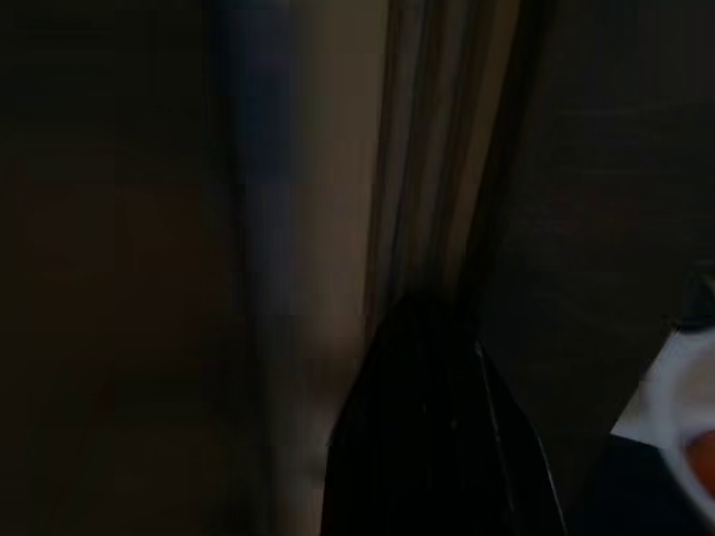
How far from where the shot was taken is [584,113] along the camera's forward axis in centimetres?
7.3

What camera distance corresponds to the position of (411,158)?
0.268 feet

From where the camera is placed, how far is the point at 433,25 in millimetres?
71

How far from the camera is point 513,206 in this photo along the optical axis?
0.082 metres

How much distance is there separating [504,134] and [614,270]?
3.4 cm

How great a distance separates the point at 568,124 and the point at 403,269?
0.115ft

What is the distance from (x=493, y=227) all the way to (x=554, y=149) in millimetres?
15

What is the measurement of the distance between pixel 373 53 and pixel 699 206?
0.058 m

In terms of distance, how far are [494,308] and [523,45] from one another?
0.148 feet

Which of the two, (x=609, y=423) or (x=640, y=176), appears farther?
(x=609, y=423)

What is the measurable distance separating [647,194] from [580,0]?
0.109ft

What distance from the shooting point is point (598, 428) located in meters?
0.121

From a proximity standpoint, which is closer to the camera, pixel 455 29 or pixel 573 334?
pixel 455 29

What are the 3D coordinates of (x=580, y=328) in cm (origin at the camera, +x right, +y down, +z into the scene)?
(4.1, 1.1, 10.0)

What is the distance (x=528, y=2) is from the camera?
2.58 inches

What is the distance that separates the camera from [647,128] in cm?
7.6

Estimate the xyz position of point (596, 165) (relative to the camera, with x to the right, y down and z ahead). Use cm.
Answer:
(3.5, -1.5, 7.8)

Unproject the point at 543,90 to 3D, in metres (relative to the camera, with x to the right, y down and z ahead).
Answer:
(0.025, -0.023, 0.071)

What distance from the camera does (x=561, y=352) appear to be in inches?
4.07

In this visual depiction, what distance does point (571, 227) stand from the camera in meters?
0.085
